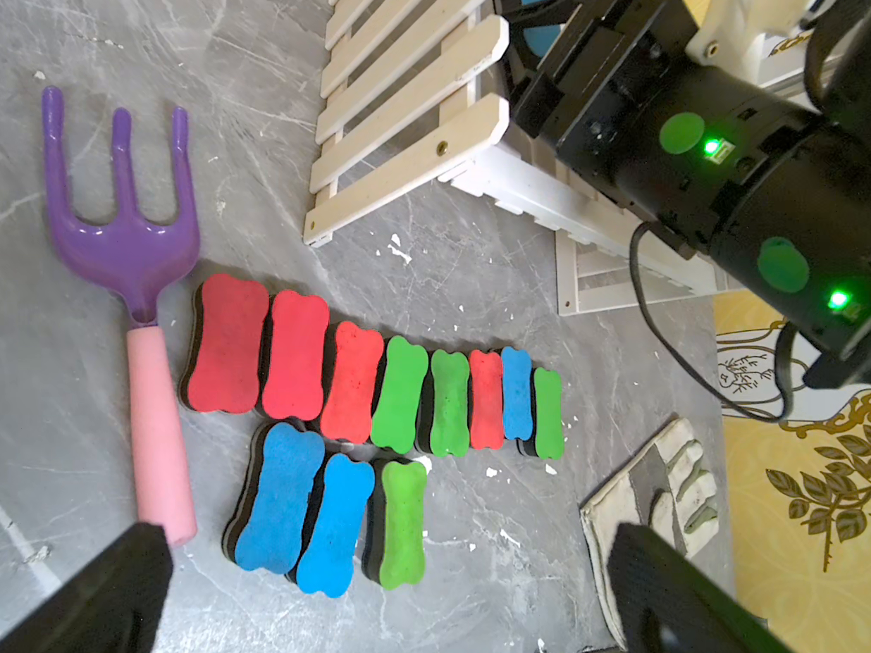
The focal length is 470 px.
[INFO] the green eraser located at (404,356) ahead of fingertips along the tool axis: 215 mm
[INFO] axial distance tip to the blue eraser located at (325,570): 113 mm
[INFO] claw alignment to the blue eraser located at (325,570): 33 mm left, 178 mm down
[INFO] jaw tip to the purple garden fork distance: 215 mm
[INFO] left or right from the fingertips to the green eraser located at (404,356): right
